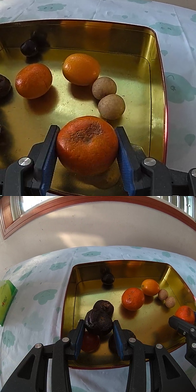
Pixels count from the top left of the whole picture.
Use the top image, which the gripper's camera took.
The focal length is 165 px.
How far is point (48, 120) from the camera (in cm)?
16.5
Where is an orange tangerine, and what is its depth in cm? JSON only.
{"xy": [87, 144], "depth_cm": 9.2}
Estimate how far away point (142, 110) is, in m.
0.164
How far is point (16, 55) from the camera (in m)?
0.234
